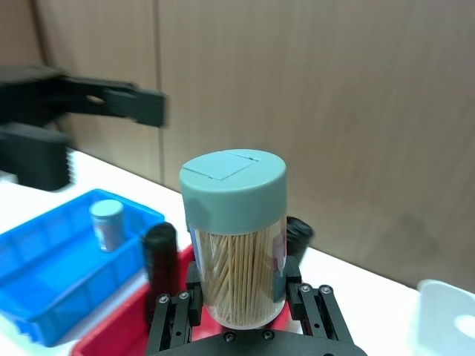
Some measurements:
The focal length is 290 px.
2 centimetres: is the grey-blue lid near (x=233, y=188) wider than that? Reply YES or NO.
YES
